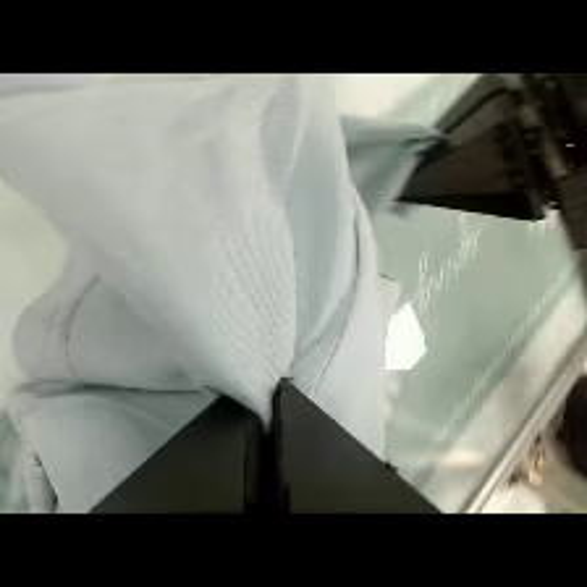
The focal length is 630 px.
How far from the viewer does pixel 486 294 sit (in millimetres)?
584

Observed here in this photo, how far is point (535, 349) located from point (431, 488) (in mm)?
193

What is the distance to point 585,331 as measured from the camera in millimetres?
676

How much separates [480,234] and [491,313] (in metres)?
0.074

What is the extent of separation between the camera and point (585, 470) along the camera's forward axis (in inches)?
24.90

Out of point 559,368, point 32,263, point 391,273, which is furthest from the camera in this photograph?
point 559,368

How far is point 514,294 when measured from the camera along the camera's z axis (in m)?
0.608

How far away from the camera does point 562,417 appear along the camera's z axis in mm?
643

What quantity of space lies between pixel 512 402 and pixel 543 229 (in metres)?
0.181

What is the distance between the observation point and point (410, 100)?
1.716 ft

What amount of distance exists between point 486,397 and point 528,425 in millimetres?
69

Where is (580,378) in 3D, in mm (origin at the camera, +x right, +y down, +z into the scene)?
(324, 79, 664)

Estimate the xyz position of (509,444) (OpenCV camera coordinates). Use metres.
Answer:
(0.222, 0.133, 0.593)

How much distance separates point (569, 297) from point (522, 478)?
19.8 centimetres

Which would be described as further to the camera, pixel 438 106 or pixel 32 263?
pixel 438 106

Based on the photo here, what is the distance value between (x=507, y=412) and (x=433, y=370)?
0.351 feet

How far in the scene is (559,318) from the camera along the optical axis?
0.650 m

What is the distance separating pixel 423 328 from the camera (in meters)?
0.535

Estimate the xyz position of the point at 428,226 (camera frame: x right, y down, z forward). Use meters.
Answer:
(0.132, -0.066, 0.538)

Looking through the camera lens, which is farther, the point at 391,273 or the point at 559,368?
the point at 559,368

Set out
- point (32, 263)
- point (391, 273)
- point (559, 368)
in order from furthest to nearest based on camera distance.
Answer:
point (559, 368) → point (391, 273) → point (32, 263)

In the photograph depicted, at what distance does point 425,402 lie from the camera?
538 mm

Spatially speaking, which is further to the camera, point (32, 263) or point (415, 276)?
point (415, 276)
